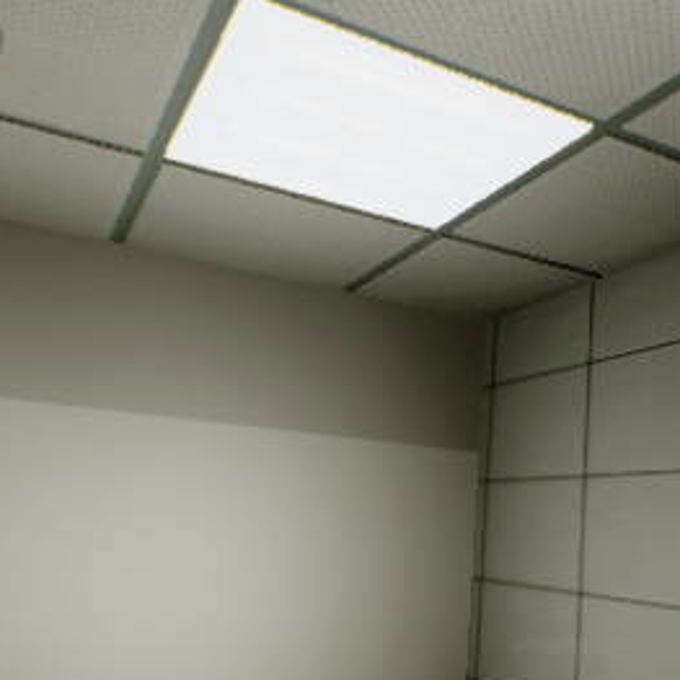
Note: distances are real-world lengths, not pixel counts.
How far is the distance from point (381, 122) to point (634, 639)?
6.61ft

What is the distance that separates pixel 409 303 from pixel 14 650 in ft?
7.31

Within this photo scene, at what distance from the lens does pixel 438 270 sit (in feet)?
11.8

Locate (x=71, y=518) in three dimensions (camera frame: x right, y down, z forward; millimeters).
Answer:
(-1026, 726, 3503)

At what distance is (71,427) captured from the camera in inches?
141

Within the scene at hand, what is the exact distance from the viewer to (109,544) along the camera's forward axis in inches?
139

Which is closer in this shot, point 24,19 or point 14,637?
point 24,19

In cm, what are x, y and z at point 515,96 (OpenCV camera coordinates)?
(47, -63, 219)

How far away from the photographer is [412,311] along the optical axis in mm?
4199

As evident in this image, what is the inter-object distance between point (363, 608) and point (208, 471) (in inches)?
37.6

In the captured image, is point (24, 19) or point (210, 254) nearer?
point (24, 19)

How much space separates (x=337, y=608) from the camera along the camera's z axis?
3783 mm

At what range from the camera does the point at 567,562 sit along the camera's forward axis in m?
3.32

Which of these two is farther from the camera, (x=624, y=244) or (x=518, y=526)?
(x=518, y=526)

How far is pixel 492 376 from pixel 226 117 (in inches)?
84.6

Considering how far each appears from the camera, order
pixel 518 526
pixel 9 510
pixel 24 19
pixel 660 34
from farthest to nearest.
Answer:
pixel 518 526 → pixel 9 510 → pixel 24 19 → pixel 660 34

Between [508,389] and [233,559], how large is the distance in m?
1.51

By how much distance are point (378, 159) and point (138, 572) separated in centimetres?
200

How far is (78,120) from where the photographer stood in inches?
105

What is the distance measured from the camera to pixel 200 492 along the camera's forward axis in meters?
3.69

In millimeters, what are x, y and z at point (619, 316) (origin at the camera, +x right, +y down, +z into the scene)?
(1156, -96, 3282)

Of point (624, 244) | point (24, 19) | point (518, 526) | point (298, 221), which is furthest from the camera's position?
point (518, 526)

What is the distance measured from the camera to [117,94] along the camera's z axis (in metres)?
2.48
